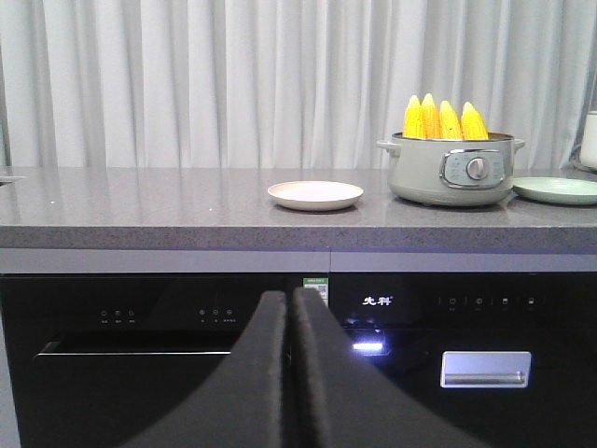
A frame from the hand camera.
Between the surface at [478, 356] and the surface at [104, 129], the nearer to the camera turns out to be the surface at [478, 356].
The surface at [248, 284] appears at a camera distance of 81.5 cm.
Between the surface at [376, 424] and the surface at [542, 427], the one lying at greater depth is the surface at [542, 427].
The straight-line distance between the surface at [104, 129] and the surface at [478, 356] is 116.5 cm.
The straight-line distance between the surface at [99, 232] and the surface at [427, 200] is 59.8 cm.
